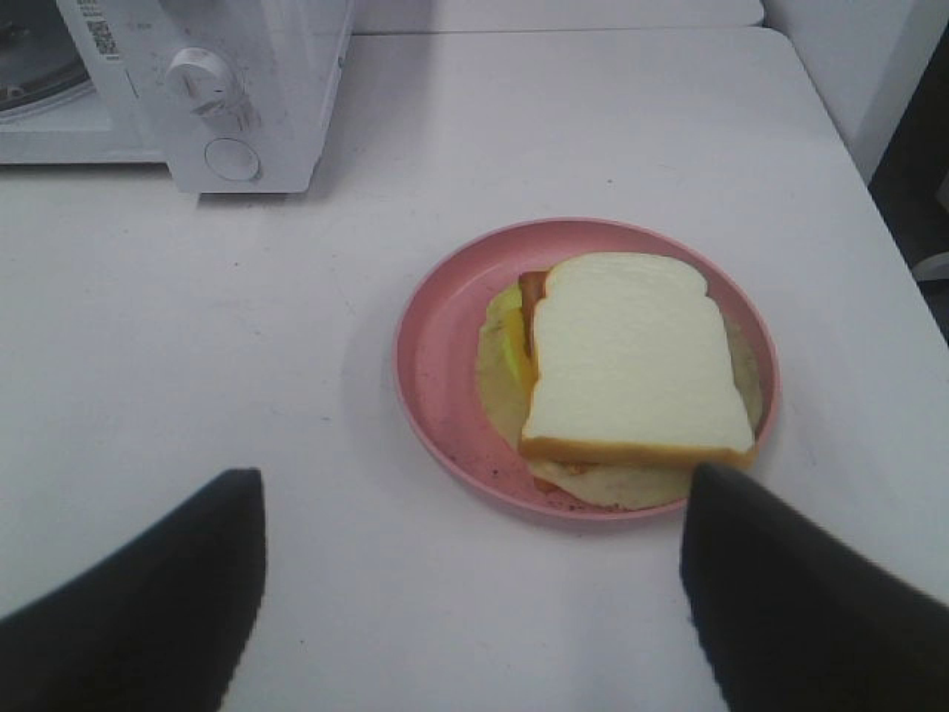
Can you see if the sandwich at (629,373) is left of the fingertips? No
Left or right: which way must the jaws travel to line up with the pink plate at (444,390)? Confirmed: left.
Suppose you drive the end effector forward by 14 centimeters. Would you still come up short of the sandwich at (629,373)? Yes
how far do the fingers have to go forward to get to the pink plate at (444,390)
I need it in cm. I'd say 28.7 centimeters.
